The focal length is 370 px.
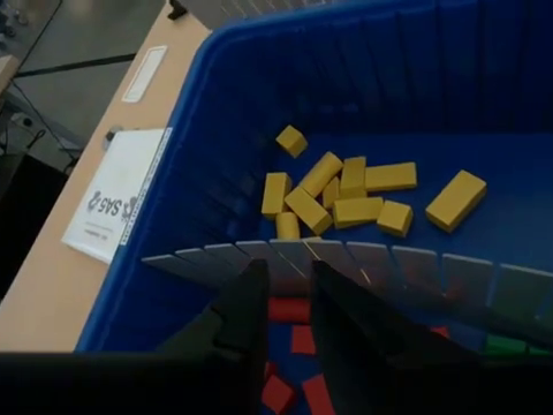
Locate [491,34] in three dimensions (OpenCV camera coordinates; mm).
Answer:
(181, -146, 322)

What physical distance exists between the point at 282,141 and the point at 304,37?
17.8 centimetres

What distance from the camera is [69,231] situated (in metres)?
0.81

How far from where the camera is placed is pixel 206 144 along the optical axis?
0.42 meters

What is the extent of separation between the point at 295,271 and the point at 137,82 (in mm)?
840

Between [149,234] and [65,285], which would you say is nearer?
[149,234]

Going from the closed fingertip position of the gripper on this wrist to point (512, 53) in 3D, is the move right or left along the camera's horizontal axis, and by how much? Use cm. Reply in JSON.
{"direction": "right", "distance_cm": 20.0}

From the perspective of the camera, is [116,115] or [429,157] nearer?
[429,157]

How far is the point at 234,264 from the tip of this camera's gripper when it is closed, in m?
0.25

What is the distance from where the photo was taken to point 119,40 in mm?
2868

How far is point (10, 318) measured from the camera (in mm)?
810

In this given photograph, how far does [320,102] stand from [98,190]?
57.5 cm

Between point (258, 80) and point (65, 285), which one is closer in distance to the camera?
point (258, 80)

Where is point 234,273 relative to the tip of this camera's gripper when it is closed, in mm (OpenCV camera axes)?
(-49, 49, 275)

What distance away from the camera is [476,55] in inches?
13.62

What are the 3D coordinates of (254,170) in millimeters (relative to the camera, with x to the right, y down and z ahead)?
(-32, -51, 512)

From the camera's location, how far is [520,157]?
418 mm

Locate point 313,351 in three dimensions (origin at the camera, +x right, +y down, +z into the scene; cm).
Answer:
(4.1, 15.9, 41.2)

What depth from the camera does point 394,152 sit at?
0.49 meters

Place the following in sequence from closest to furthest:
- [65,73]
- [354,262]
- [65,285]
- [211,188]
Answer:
1. [354,262]
2. [211,188]
3. [65,285]
4. [65,73]

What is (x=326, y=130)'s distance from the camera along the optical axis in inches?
21.04

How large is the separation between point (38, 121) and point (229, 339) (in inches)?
108.29

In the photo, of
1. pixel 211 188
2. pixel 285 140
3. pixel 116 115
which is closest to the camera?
pixel 211 188

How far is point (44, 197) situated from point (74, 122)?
1331 mm

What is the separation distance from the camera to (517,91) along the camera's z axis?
37.1 cm

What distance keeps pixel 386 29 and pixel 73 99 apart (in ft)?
10.13

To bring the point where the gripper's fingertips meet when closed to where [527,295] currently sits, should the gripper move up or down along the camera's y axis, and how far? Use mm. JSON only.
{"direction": "down", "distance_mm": 36}
